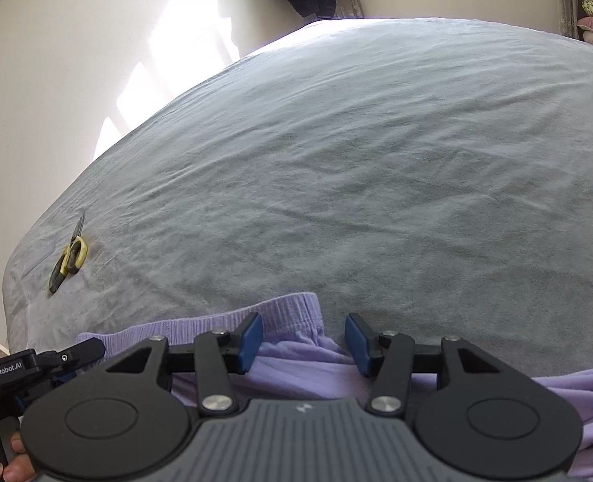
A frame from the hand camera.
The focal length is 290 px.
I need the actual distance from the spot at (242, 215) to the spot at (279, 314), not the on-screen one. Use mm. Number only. 139
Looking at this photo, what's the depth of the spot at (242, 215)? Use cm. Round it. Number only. 26
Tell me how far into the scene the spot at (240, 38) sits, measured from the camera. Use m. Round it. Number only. 1.57
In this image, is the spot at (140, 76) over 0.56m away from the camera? yes
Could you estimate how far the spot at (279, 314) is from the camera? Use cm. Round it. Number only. 14
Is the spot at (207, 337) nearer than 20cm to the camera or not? yes
